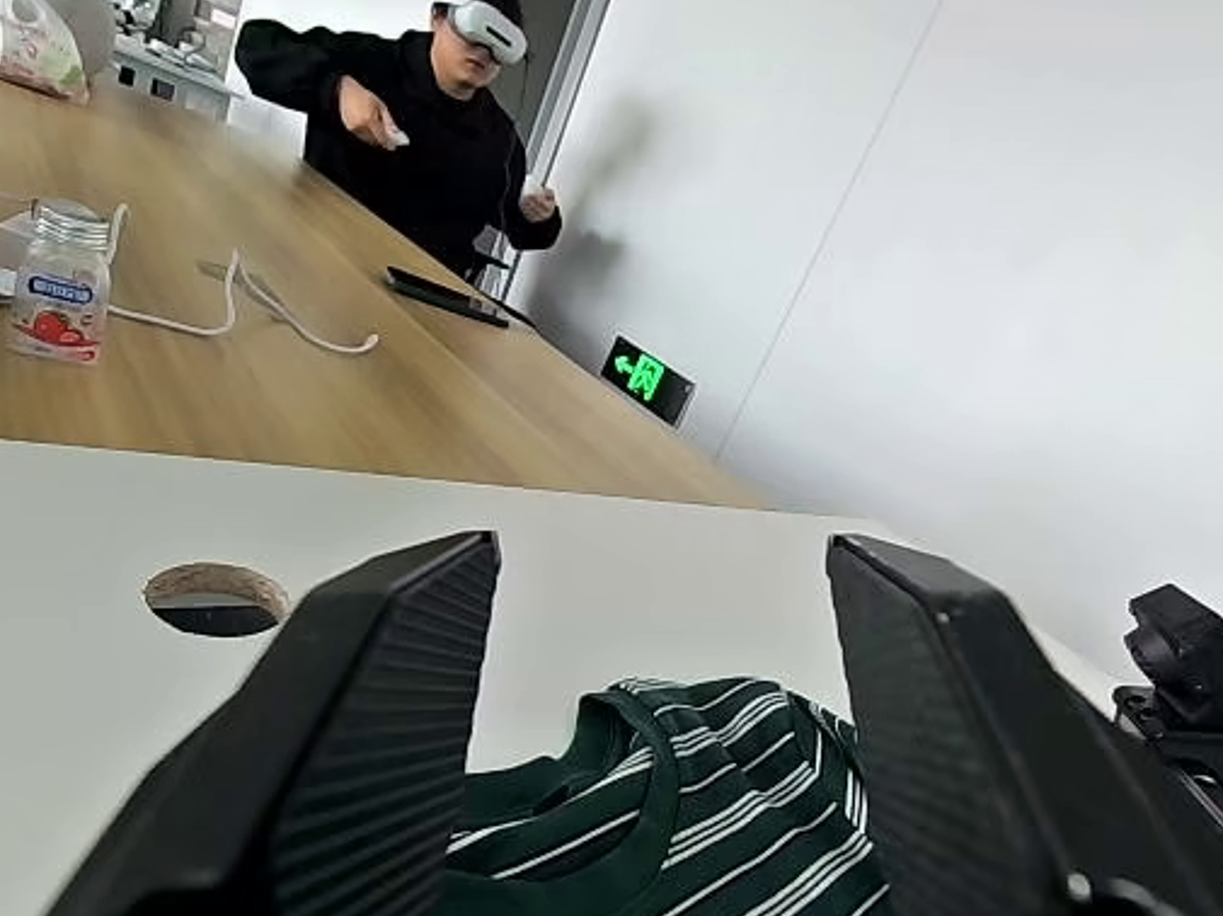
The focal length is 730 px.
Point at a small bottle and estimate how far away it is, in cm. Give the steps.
Location: (61, 282)
Edge pixels: (51, 356), (78, 203)
Size in the image = √((78 - 51)² + (356 - 203)²) = 155 px
Physical size ≈ 8.3 cm
Distance from the camera = focal length · physical size / size in the image = 730 · 8.3 / 155 = 39.1 cm
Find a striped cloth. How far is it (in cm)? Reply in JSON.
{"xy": [664, 890], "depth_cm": 24.6}
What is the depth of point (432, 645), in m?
0.079
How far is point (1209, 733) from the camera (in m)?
0.279
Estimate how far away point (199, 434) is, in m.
0.392
